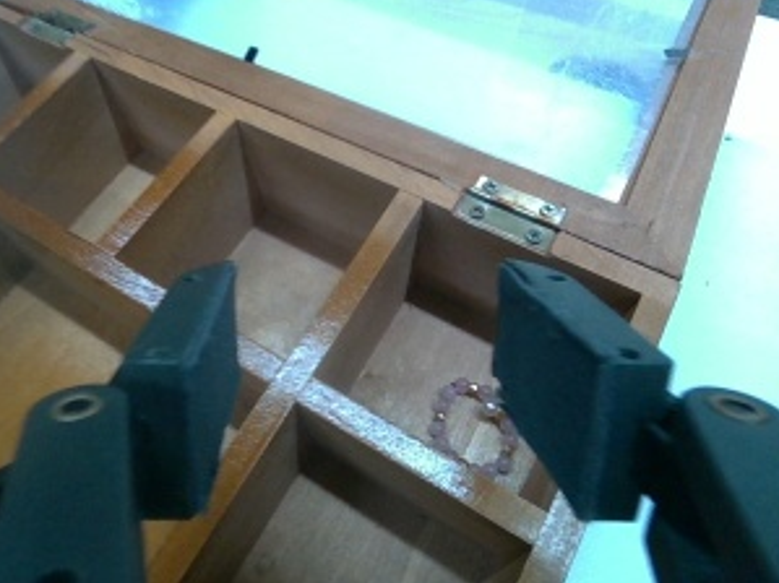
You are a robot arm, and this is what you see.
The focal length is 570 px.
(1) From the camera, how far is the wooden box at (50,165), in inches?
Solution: 7.8
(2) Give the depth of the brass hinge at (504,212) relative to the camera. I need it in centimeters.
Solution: 14.6
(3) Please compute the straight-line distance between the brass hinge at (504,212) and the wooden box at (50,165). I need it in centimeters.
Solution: 15.2
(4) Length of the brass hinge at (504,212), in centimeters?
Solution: 2.5
